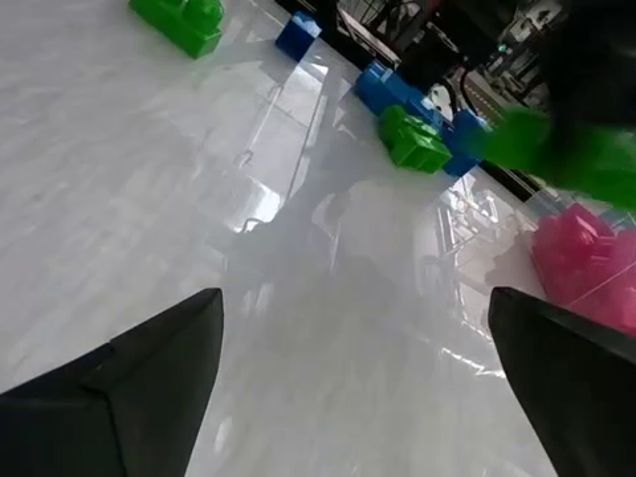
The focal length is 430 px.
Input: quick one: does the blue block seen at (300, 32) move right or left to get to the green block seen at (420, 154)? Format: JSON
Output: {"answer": "right"}
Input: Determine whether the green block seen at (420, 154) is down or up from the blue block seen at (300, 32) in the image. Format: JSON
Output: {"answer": "down"}
